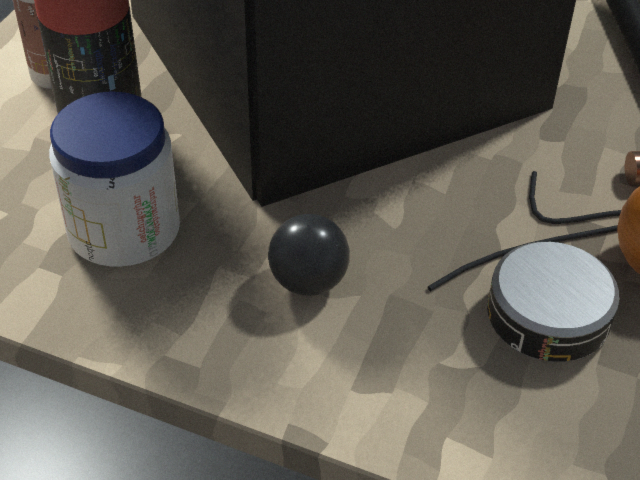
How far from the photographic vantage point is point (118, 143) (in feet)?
2.375

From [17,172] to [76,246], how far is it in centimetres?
11.1

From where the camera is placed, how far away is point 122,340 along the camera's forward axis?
73.9 centimetres

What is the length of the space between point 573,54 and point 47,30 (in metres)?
0.457

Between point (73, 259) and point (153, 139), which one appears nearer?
point (153, 139)

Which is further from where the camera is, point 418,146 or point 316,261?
point 418,146

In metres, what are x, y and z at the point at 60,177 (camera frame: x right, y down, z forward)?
(-0.174, -0.042, 0.732)

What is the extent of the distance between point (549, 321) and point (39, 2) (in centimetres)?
41.6

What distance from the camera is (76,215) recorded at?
29.52 inches

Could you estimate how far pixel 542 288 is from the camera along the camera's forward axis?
730mm

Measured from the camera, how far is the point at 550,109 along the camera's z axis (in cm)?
91.3

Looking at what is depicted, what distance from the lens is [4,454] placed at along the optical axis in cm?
139.5

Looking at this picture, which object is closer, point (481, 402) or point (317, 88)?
point (481, 402)

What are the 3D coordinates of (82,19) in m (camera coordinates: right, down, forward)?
(-0.167, -0.155, 0.770)

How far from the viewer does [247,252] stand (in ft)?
2.614

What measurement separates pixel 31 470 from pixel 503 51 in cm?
86.0

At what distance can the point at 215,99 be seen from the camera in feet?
2.744

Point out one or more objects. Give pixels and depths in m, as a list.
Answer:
- ball (308,254): 0.729 m
- jar (115,178): 0.723 m
